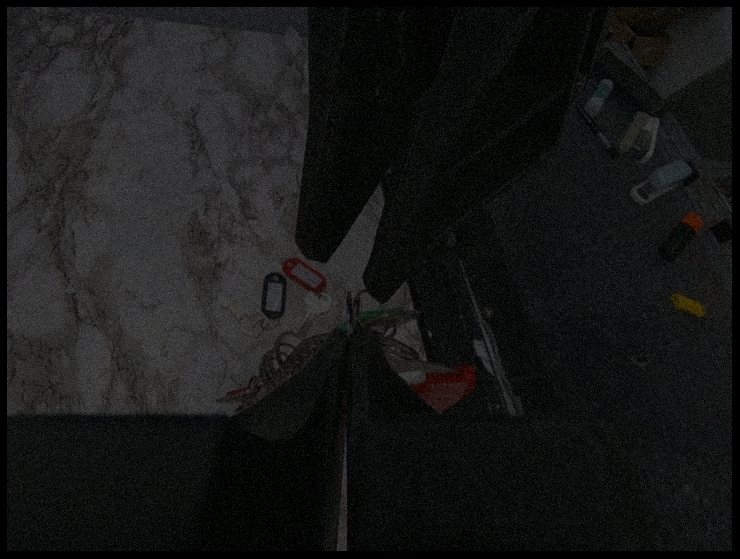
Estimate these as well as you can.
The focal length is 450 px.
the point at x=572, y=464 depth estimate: 1.2 in
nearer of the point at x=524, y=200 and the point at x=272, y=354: the point at x=272, y=354
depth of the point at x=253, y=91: 21.2 in
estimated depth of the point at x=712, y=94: 58.7 in
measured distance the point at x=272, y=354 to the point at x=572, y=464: 15.0 in
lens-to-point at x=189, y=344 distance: 15.0 in
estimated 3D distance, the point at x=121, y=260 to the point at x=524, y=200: 18.5 in
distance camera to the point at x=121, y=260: 15.7 in
